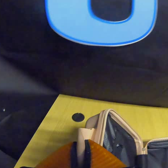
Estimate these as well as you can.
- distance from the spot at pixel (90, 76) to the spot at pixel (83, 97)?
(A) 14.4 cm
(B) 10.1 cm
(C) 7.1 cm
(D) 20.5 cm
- D
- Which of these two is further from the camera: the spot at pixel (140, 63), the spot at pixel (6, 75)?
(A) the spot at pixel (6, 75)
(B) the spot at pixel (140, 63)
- A
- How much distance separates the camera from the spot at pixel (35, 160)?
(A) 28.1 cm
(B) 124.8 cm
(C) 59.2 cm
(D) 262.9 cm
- A
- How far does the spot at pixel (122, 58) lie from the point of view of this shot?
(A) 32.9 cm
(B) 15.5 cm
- A
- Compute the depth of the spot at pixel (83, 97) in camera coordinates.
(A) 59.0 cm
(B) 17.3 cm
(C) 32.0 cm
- A
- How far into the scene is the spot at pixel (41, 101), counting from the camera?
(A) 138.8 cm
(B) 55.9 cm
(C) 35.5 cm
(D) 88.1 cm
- B
